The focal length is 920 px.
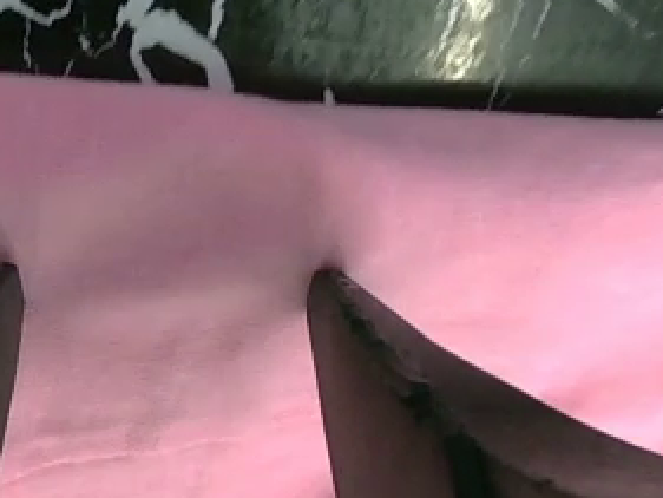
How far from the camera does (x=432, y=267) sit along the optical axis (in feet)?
0.542

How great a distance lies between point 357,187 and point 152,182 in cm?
3.4

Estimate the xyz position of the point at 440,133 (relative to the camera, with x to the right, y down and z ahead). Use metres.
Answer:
(0.017, -0.019, 0.157)

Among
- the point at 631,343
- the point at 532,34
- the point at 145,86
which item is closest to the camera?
the point at 145,86

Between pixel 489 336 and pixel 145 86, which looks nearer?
pixel 145 86

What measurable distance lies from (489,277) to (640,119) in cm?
3.8

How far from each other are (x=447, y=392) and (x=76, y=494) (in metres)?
0.094

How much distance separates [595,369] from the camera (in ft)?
0.613

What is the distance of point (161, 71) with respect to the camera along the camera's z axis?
139mm

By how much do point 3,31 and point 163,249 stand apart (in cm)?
4.3

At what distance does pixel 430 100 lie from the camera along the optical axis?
158mm

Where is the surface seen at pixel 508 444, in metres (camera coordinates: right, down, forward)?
(0.015, 0.017, 0.087)

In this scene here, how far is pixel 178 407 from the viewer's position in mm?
165

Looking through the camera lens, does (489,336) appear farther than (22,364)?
Yes

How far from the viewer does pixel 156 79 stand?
139mm

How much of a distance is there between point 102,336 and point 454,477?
0.085m

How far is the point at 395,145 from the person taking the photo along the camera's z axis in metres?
0.154

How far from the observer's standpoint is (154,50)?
13.7 centimetres

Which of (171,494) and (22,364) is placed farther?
(171,494)

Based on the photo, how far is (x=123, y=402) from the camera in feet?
0.528

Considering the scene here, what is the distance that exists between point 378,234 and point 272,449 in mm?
48

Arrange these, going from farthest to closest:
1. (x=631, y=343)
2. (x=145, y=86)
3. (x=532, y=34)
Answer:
(x=631, y=343), (x=532, y=34), (x=145, y=86)

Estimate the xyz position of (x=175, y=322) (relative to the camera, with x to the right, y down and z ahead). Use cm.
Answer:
(-2.7, 1.2, 15.6)
